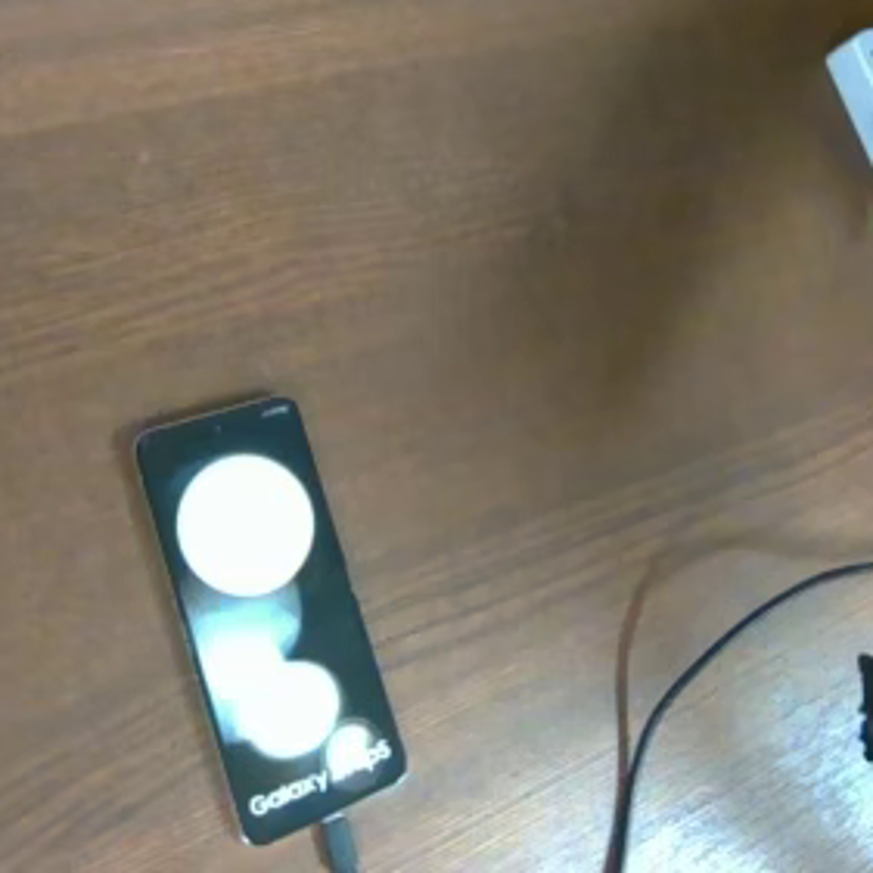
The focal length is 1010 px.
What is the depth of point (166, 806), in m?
0.378
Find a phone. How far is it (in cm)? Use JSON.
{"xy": [312, 750], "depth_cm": 39.7}
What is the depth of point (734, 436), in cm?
52.4
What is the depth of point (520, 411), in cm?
48.1
